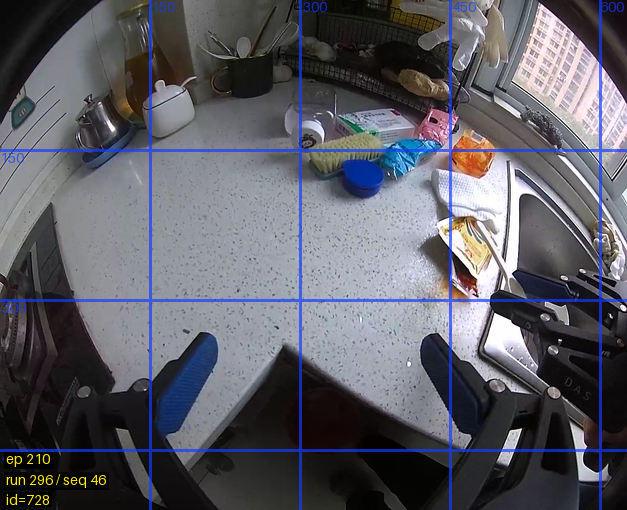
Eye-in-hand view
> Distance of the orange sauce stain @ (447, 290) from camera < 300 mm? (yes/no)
Yes.
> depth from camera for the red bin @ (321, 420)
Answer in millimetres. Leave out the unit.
698
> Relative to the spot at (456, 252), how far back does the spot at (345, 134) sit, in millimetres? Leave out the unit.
93
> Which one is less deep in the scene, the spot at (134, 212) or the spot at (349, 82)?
spot at (134, 212)
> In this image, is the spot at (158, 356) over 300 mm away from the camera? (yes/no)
No.
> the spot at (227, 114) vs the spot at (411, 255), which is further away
spot at (227, 114)
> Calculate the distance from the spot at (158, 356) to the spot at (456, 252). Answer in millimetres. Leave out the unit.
280
